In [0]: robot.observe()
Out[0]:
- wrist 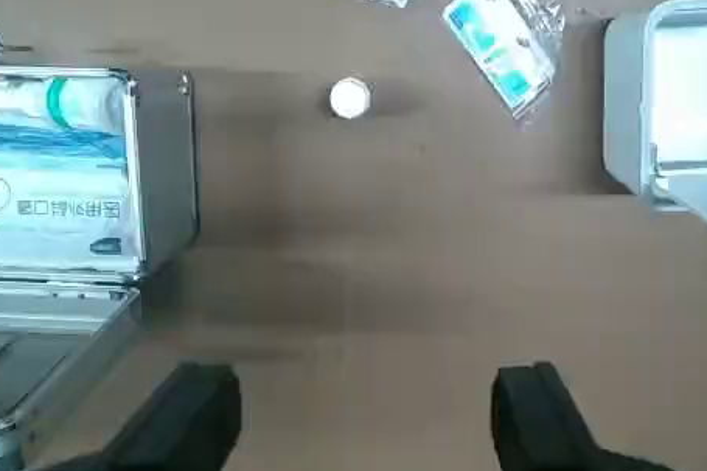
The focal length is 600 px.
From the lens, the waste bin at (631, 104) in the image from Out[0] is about 44.4 cm away.
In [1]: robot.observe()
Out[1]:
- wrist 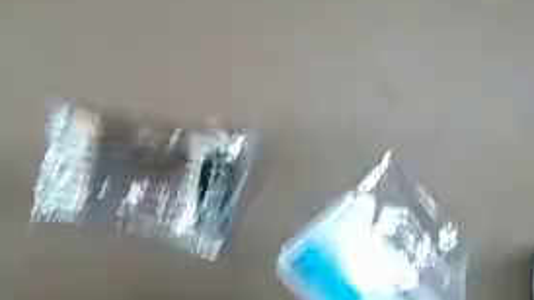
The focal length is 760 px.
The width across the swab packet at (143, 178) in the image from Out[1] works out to 6.5 cm.
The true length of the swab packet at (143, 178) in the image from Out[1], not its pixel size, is 11.5 cm.
